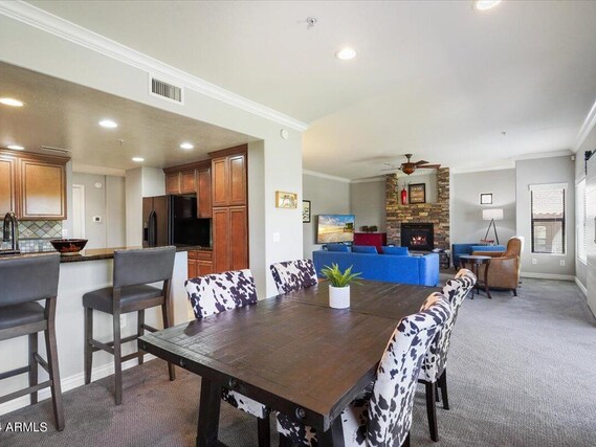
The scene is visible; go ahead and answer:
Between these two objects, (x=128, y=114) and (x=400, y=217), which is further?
(x=400, y=217)

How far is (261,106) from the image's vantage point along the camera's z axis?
3.53m

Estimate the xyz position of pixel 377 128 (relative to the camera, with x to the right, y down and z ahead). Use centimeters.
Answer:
(124, -148, 481)

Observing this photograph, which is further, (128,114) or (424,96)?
(424,96)

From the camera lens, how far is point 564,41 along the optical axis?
2.45m

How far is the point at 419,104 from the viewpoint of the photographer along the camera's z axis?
3766mm

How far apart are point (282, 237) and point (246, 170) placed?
95cm

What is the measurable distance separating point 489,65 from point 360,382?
304 cm

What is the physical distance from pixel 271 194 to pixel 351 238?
6.62 m

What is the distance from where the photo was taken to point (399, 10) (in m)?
1.99

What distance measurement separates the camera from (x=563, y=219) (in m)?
6.57

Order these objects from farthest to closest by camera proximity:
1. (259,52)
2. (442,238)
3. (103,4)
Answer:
(442,238)
(259,52)
(103,4)

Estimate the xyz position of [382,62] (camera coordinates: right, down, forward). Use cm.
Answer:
(73, -137, 264)

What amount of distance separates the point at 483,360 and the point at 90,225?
7.80 metres

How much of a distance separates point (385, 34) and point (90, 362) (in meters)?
3.39

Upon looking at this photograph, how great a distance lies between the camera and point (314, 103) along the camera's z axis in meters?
3.49

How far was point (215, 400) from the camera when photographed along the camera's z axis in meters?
1.63

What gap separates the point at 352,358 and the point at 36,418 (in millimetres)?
2292

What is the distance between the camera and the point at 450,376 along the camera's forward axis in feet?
8.45

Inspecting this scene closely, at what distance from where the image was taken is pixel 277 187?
383cm

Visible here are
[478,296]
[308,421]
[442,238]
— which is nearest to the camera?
[308,421]

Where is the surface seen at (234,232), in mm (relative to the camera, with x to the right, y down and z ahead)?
(-834, 124, 4136)
